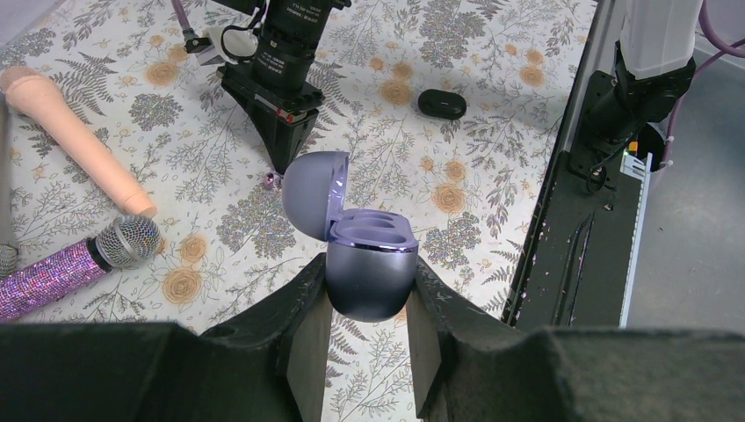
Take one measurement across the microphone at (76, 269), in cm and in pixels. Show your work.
Real span ≈ 3.8 cm
Edges: (67, 248), (83, 284)
Apparent span = √((83 - 67)² + (284 - 248)²) = 39 px
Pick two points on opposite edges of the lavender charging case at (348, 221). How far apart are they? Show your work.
Real span ≈ 5.3 cm
Edges: (313, 152), (396, 314)
Apparent span = √((396 - 313)² + (314 - 152)²) = 182 px
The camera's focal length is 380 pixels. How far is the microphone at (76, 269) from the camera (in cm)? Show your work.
Depth = focal length · real span / apparent span = 380 · 3.8 / 39 = 37.0 cm
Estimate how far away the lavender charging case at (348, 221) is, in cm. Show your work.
Depth = focal length · real span / apparent span = 380 · 5.3 / 182 = 11.1 cm
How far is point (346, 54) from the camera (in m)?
0.548
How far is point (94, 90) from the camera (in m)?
0.475
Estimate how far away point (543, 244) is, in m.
0.474
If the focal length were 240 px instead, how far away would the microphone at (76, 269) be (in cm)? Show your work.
Depth = focal length · real span / apparent span = 240 · 3.8 / 39 = 23.4 cm
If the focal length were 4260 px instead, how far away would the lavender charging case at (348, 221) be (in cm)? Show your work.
Depth = focal length · real span / apparent span = 4260 · 5.3 / 182 = 124.1 cm
